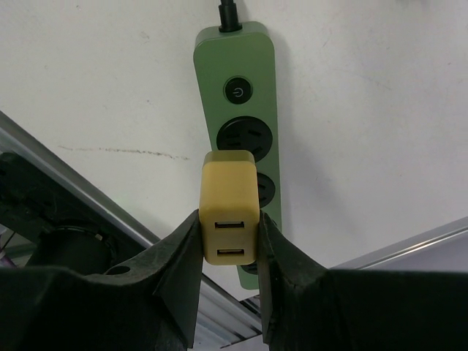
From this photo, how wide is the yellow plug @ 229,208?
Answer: 2.6 centimeters
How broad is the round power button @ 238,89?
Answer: 1.6 centimeters
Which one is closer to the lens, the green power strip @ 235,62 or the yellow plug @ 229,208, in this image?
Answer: the yellow plug
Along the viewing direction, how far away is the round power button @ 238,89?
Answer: 17.1 centimeters
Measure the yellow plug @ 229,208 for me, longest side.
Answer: 5.6 centimeters
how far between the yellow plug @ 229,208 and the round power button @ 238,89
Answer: 8.0 centimeters
